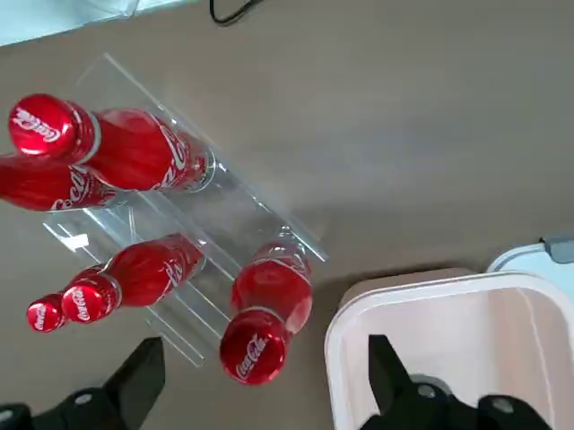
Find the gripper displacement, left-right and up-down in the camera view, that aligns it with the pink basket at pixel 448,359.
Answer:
right 224mm and down 173mm
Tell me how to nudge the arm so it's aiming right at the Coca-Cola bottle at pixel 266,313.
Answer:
left 1mm and up 11mm
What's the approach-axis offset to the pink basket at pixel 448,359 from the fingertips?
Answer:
around 292mm
